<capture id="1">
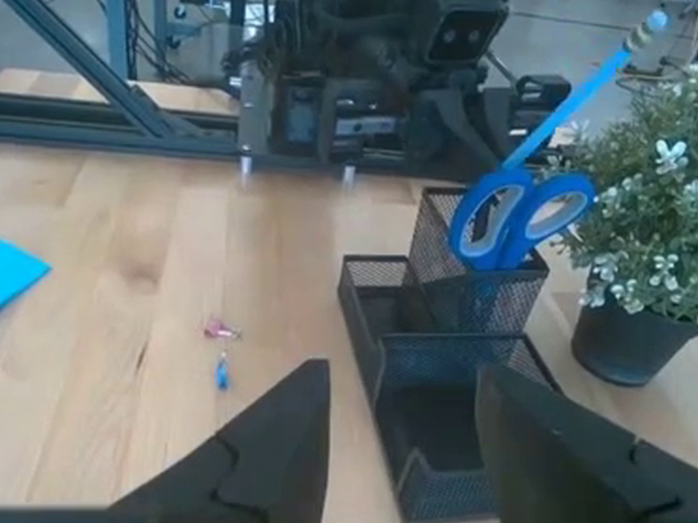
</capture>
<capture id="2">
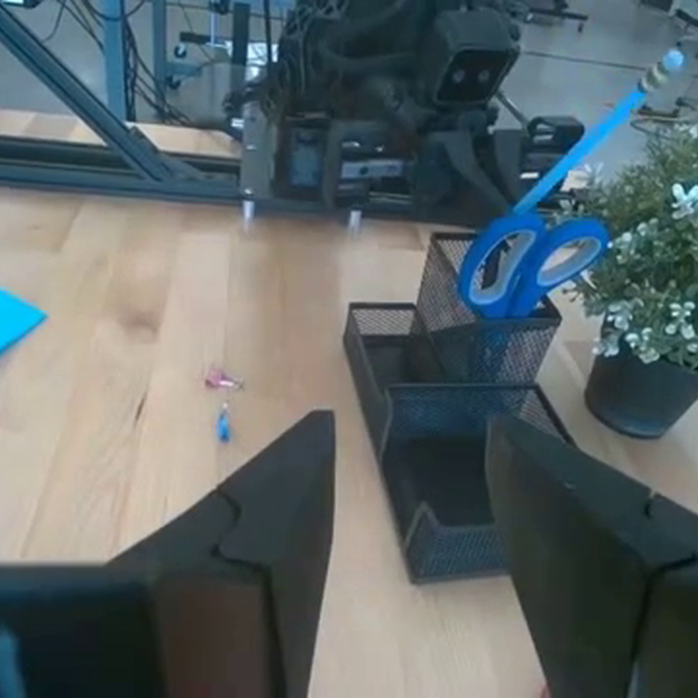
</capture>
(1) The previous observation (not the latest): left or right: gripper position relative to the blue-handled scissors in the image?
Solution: Left
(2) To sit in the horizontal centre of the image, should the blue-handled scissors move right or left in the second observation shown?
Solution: Left
